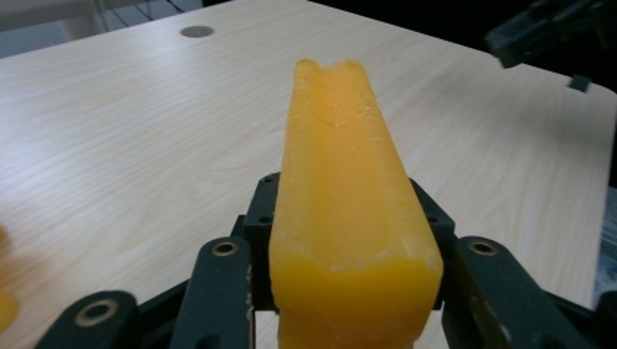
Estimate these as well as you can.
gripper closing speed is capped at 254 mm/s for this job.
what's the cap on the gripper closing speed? 254 mm/s
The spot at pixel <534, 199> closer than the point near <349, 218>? No.
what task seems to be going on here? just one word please grasping
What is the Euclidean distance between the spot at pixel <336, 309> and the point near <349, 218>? 0.019 m.
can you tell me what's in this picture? a black gripper is holding a yellow-orange, long grooved object above a light wood-grain table.
